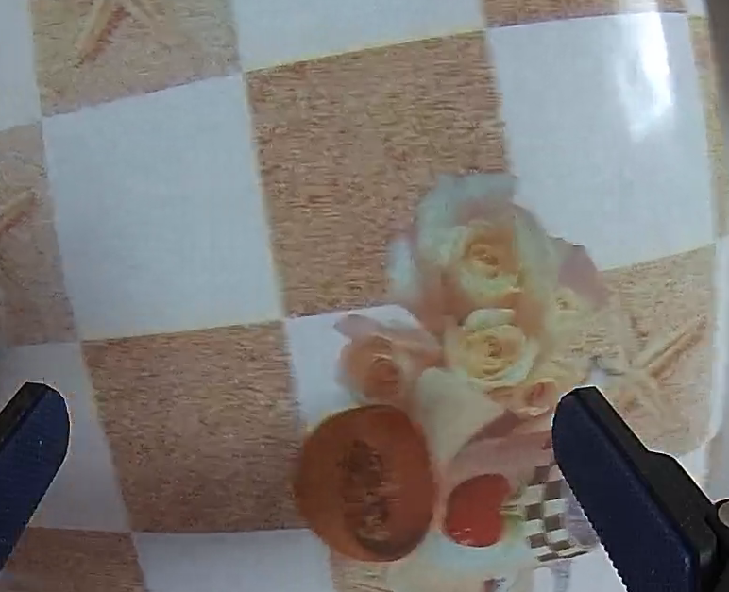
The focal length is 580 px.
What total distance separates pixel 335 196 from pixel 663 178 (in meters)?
0.106

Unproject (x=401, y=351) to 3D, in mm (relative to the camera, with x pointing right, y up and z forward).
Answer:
(12, -18, 184)

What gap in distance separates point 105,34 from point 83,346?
105 millimetres

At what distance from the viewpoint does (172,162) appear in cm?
16.5

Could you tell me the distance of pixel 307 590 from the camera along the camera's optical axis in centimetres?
21.1

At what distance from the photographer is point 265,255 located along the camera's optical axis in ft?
0.570

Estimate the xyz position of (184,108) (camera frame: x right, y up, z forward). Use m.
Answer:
(-0.053, 0.055, 0.160)

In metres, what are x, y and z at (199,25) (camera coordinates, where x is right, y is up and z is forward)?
(-0.048, 0.079, 0.153)

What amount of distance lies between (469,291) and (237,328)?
73 mm

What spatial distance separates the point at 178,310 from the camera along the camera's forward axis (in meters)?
0.179

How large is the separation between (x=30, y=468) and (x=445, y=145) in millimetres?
136

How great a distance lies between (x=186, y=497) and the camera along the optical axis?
0.657 feet

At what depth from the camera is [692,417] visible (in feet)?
0.631

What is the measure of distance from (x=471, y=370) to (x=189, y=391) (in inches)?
3.65

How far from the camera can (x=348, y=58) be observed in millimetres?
156

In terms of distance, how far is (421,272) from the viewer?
0.580ft

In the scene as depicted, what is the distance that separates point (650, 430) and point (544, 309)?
0.224 feet

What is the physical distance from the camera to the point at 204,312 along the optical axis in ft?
0.588
